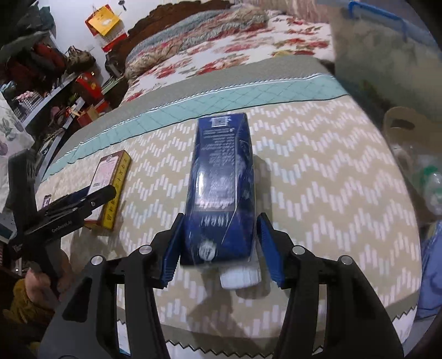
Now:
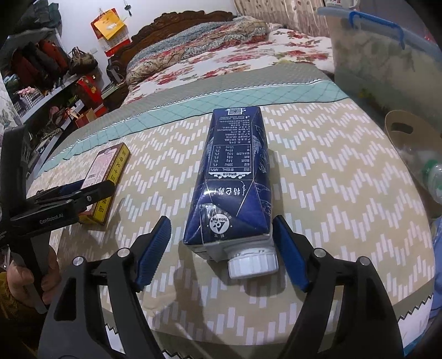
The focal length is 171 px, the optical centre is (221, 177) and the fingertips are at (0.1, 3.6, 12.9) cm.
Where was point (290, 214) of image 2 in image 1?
[277, 223]
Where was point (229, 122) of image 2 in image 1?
[214, 137]
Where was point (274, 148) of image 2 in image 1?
[266, 155]
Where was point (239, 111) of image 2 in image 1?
[223, 121]
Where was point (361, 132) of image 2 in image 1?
[357, 135]
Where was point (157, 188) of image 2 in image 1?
[158, 195]
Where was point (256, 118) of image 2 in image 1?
[242, 130]
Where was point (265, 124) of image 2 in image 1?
[259, 128]
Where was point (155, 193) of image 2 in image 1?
[156, 201]
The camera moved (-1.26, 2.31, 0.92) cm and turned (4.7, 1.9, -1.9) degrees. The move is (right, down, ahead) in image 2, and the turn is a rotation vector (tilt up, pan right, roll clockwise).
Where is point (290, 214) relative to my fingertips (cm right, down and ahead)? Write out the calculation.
In image 1: (277, 223)
Lens distortion: small
With the camera's turn undone = (277, 223) rotated by (-4.7, -1.9, 1.9) degrees = (270, 240)
Shift in y = 240 - 214 = 26 px
Pixels from centre = 240 - 177 = 63 px
Depth = (focal length * move down - pixels from centre * move ahead) / shift = (171 * 2.31 - 63 * 0.92) / 26 = (395.01 - 57.96) / 26 = 337.05 / 26 = 13.0 cm
Right of the camera ~ 5.7 cm
Down from the camera ~ 3.0 cm
From the fingertips = (right, down, depth) - fingertips = (5.7, 3.0, 13.0) - (0.1, 3.6, 12.9) = (5.6, -0.6, 0.1) cm
If I closed now, would that point be between the fingertips? no
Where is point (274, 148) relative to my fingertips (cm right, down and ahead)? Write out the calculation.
In image 1: (266, 155)
Lens distortion: small
With the camera's turn undone = (266, 155) rotated by (-4.7, -1.9, 1.9) degrees = (260, 171)
Shift in y = 171 - 148 = 23 px
Pixels from centre = 171 - 177 = -6 px
Depth = (focal length * move down - pixels from centre * move ahead) / shift = (171 * 2.31 - (-6) * 0.92) / 23 = (395.01 - (-5.52)) / 23 = 400.53 / 23 = 17.4 cm
Right of the camera ~ 5.7 cm
Down from the camera ~ -3.1 cm
From the fingertips = (right, down, depth) - fingertips = (5.7, -3.1, 17.4) - (0.1, 3.6, 12.9) = (5.6, -6.7, 4.5) cm
If I closed now, would that point be between the fingertips? no
